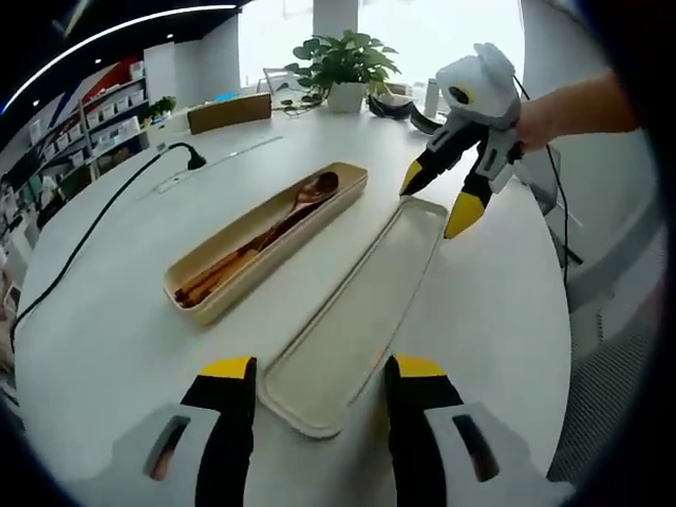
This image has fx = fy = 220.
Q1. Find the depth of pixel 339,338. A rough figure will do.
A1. 134 mm

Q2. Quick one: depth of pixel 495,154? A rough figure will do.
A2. 149 mm

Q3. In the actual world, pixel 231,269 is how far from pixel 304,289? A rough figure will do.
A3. 58 mm

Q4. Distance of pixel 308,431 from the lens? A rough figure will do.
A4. 90 mm

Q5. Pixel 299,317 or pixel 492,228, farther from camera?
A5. Pixel 492,228

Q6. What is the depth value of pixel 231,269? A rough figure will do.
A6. 157 mm

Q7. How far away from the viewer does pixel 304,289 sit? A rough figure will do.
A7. 158 mm

